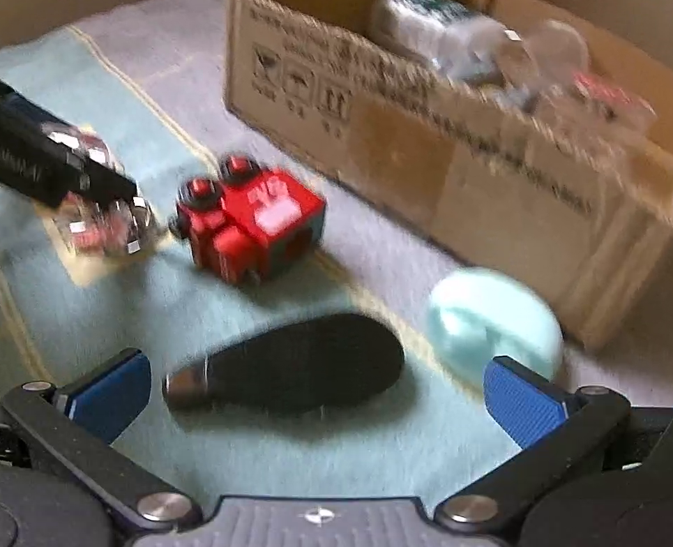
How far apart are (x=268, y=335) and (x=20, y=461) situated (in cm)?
11.5

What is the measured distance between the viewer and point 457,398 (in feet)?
0.634

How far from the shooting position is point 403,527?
0.187 ft

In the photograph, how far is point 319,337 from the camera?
0.626 ft

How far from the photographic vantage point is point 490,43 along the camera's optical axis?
31.0cm

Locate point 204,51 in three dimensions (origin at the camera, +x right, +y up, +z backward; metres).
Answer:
(-0.097, 0.162, -0.350)

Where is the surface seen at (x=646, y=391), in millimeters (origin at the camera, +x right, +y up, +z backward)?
(143, -56, -205)

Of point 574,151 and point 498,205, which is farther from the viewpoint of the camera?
point 498,205

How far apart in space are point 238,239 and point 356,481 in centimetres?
10.1

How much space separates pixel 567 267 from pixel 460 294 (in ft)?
0.150

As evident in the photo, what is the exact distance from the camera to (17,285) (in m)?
0.195

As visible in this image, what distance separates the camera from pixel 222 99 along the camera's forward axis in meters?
0.310

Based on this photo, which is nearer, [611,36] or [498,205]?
[498,205]

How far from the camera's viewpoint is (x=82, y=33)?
347mm

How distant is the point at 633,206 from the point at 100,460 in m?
0.178

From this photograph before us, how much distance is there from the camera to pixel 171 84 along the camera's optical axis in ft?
1.036

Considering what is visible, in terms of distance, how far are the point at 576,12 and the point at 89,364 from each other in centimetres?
95.2

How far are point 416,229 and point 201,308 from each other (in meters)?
0.107

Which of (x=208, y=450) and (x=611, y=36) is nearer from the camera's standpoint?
(x=208, y=450)

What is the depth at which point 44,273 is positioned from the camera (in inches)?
7.94

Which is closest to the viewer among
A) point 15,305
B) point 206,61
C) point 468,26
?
point 15,305

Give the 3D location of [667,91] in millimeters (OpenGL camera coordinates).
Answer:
(256, 134, -322)

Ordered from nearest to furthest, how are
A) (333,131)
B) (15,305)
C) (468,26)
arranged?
(15,305)
(333,131)
(468,26)
